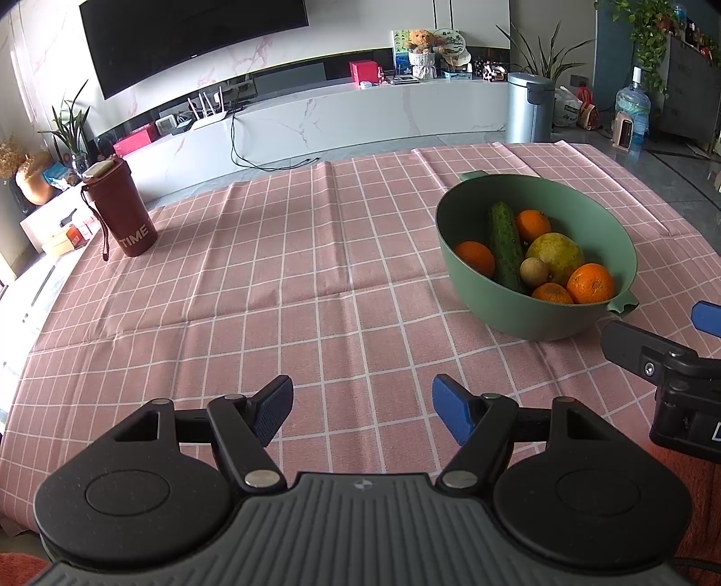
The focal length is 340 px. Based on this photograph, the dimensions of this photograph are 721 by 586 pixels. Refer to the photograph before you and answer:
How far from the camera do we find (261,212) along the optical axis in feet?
1.578

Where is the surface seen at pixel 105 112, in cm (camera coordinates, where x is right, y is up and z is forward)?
(-153.1, 112.7, 131.4)

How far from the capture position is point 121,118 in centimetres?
138.9

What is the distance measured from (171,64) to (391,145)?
1264 millimetres

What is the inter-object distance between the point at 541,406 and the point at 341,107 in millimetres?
1628

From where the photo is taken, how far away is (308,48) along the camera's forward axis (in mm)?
1392

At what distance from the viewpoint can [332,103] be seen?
1440mm

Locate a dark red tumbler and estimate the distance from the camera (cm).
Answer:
(121, 208), 40.3 cm

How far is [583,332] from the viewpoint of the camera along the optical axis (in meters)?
0.270

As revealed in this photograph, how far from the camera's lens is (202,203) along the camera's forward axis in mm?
540

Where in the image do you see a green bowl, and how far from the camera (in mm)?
(531, 316), 220 mm

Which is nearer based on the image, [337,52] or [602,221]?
[602,221]

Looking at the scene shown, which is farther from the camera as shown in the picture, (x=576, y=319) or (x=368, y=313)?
(x=368, y=313)

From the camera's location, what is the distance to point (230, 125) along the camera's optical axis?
1.415 metres

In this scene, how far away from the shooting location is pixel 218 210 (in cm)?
50.9

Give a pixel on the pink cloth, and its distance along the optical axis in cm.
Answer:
(279, 280), 36.8 cm

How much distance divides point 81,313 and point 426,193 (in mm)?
560

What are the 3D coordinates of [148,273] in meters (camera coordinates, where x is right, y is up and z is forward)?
(-0.312, 0.040, 0.421)

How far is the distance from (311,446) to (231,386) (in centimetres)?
9.6

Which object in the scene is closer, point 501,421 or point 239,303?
point 501,421
